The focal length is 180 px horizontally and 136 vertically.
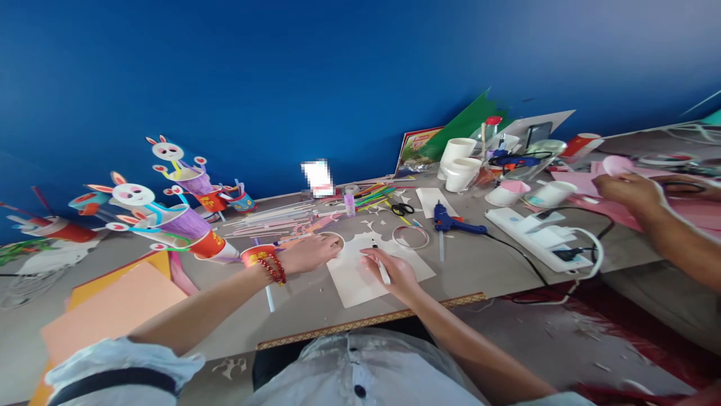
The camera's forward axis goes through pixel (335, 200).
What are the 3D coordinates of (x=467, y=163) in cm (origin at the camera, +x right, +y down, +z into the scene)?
(35.1, -13.2, 47.0)

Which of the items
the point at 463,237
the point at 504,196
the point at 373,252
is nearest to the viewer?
the point at 373,252

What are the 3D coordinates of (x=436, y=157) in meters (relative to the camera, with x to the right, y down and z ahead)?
(0.340, -0.197, 0.598)

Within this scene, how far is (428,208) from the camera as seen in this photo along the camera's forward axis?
506 mm

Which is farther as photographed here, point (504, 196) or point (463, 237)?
point (504, 196)

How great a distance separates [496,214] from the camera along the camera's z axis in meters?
0.453

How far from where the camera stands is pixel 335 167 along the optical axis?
62.4 centimetres

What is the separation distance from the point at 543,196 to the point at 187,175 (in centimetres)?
91.8

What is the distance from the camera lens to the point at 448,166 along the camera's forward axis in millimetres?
516

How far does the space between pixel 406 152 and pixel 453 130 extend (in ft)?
0.497

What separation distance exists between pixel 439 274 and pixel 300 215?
1.313 feet

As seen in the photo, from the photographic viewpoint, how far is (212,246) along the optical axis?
1.254ft

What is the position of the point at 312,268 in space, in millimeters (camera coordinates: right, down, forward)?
(-43, 163, 319)

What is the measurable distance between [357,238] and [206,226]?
1.132 feet

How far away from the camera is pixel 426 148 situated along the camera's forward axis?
547 millimetres

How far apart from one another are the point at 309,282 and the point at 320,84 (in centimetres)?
75.4

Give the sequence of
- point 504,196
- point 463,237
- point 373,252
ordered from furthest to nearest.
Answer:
point 504,196 > point 463,237 > point 373,252

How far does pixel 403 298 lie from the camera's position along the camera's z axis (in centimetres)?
30.9

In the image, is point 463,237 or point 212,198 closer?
point 463,237

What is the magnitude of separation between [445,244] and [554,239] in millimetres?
184

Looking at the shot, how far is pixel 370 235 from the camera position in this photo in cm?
46.3

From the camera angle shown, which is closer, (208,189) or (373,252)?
(373,252)

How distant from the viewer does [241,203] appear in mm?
528
